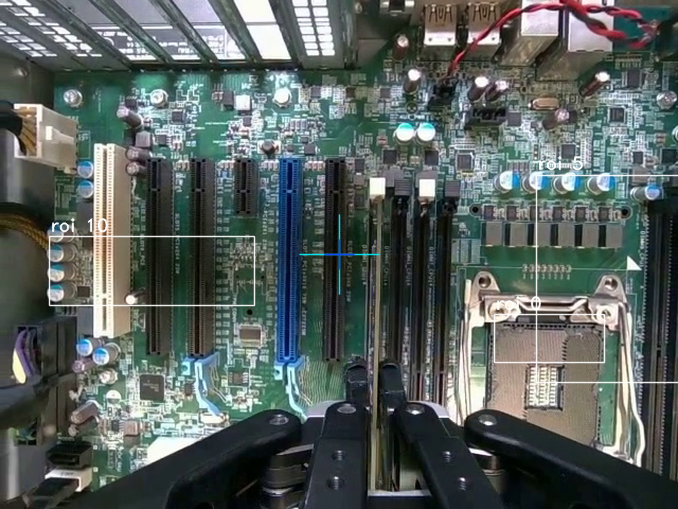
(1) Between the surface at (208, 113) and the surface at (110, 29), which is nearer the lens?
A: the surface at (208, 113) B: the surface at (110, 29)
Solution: B
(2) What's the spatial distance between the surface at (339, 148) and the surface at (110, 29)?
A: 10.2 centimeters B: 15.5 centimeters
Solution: A
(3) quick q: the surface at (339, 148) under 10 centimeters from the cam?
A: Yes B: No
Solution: B
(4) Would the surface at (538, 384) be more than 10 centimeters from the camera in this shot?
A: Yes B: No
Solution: A
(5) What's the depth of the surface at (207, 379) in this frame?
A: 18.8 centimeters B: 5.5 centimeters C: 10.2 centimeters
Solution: A
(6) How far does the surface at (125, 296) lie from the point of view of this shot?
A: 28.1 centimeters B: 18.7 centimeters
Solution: B
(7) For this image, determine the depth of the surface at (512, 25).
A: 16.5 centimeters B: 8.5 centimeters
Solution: A
